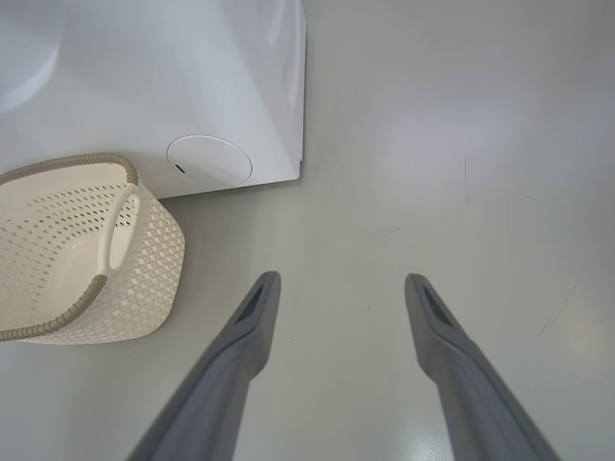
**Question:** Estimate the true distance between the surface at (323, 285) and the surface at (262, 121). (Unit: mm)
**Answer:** 204 mm

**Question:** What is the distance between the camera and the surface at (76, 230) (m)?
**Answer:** 0.522 m

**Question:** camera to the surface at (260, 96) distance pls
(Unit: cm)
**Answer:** 33.4 cm

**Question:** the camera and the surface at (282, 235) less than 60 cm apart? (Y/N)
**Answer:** Y

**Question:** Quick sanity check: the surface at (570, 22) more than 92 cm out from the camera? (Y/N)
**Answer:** N

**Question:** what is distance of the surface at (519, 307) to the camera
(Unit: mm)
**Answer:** 316 mm

